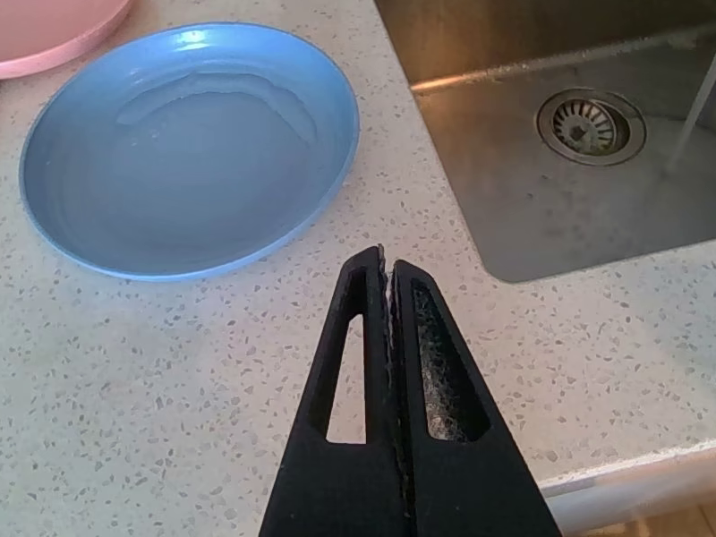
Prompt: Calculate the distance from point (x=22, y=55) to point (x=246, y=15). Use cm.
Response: About 16.4 centimetres

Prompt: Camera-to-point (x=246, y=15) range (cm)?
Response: About 45.2 centimetres

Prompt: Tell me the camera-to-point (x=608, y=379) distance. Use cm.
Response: About 28.5 centimetres

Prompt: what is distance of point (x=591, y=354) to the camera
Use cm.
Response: About 29.2 centimetres

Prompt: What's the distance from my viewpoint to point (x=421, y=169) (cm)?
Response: About 36.2 centimetres

